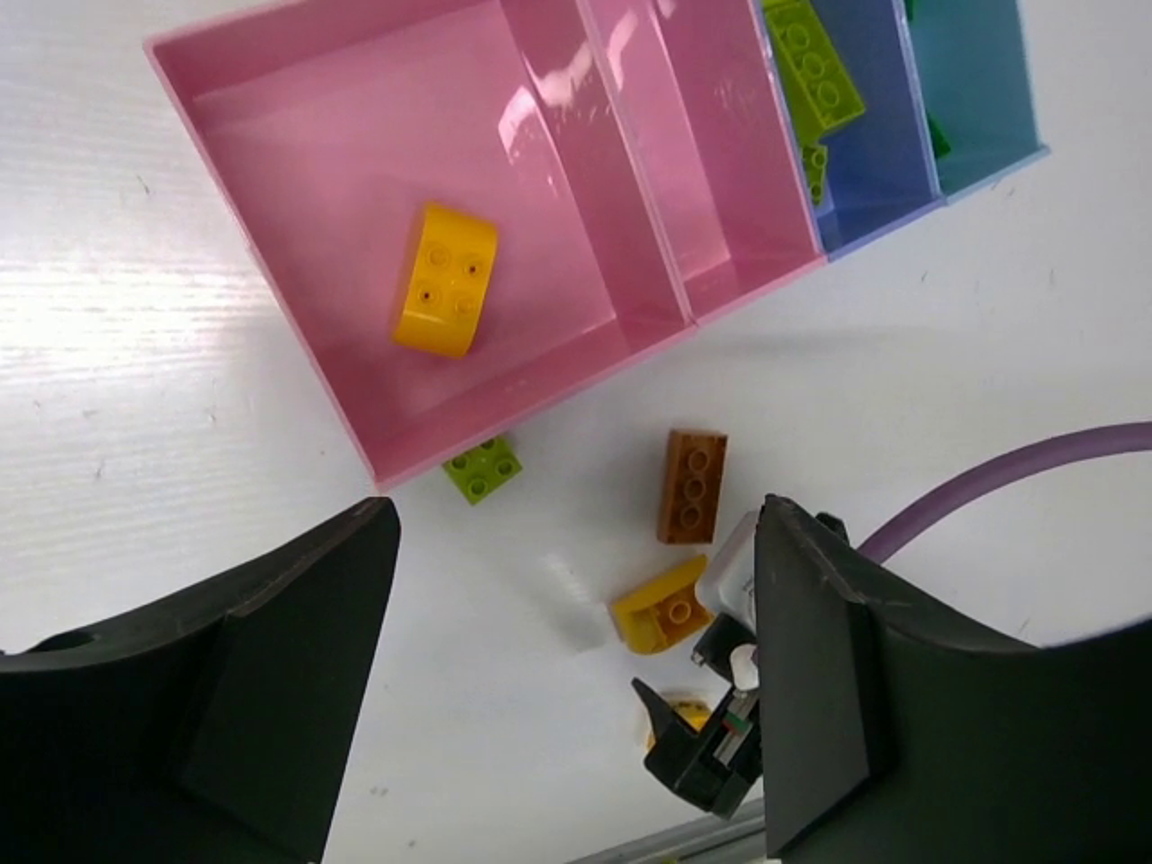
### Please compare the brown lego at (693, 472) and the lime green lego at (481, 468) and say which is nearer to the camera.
lime green lego

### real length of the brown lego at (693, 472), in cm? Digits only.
6.4

